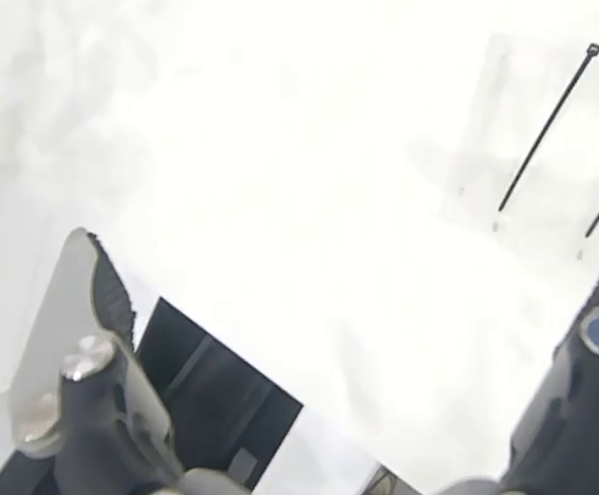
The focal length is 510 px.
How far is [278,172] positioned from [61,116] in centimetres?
20.0

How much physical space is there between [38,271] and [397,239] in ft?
5.375

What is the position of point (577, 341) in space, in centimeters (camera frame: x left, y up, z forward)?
(-4.7, -1.5, 7.6)

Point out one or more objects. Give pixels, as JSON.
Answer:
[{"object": "faint clear sheet", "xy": [485, 95]}, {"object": "thin black zip tie", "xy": [546, 129]}]

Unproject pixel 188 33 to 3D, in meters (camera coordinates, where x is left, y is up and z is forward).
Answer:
(0.070, 0.145, 0.320)

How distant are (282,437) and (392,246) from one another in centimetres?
79.0

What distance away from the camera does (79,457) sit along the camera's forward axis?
0.250 ft

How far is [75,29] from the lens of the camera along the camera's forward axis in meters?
0.367

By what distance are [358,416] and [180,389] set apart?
656mm

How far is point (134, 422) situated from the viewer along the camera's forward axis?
0.271 feet

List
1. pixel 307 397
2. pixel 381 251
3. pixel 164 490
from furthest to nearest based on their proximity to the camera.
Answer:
pixel 307 397, pixel 381 251, pixel 164 490

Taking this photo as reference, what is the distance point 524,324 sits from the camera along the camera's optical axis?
262 mm

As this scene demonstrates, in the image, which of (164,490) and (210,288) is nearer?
(164,490)

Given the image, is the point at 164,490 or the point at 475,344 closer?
the point at 164,490

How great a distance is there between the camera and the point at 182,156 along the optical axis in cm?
34.6

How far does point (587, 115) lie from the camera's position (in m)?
0.221

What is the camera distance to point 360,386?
322 mm

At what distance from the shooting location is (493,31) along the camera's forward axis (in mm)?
231
